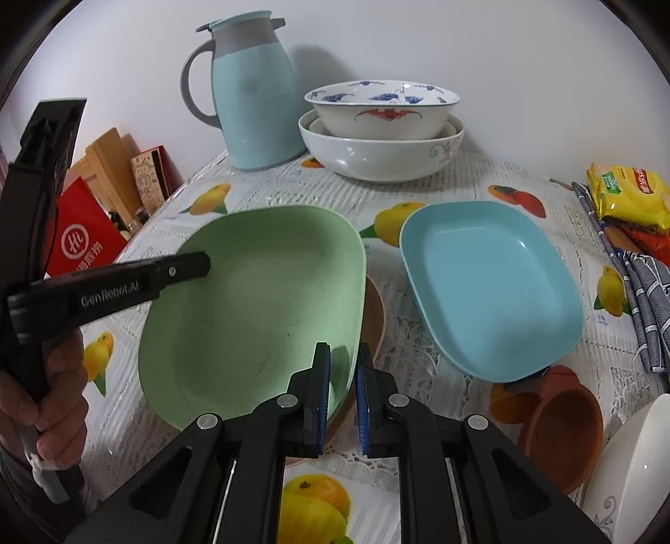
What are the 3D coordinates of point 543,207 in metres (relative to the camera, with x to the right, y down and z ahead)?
(0.256, -0.099, 0.239)

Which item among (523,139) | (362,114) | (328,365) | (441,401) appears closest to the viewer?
(328,365)

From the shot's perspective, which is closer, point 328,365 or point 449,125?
point 328,365

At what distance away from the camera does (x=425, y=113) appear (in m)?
0.192

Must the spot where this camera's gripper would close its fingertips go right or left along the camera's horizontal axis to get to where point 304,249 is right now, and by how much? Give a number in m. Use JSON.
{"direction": "left", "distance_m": 0.025}

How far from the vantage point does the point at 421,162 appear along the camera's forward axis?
0.709ft

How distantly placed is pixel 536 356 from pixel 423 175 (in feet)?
0.648

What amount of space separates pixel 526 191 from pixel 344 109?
0.830 ft

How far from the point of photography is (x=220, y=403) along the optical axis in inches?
5.45

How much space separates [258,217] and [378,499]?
19.5 cm

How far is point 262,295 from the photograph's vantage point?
0.169 meters

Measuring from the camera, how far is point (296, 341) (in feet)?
0.498

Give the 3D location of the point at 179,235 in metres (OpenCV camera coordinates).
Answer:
(-0.186, -0.058, 0.254)

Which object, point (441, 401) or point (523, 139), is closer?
point (441, 401)

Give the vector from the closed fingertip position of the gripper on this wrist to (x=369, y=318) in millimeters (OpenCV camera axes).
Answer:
(16, -17, 24)

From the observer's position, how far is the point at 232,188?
0.985 ft

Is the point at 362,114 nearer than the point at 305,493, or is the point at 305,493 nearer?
the point at 305,493

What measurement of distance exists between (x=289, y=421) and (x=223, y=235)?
0.146 metres

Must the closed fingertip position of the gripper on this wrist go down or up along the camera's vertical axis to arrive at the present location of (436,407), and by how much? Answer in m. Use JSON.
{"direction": "down", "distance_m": 0.036}

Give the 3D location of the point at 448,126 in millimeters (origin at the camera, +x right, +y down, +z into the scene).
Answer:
(128, -187, 242)

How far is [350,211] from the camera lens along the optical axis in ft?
0.794

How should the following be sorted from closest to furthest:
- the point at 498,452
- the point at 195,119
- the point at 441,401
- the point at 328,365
the point at 498,452 < the point at 328,365 < the point at 441,401 < the point at 195,119

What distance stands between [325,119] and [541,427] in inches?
12.95

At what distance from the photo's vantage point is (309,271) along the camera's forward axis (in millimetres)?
166

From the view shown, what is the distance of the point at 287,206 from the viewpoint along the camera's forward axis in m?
0.161

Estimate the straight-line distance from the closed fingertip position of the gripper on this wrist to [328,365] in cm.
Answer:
2.6

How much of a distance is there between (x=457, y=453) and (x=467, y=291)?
0.136m
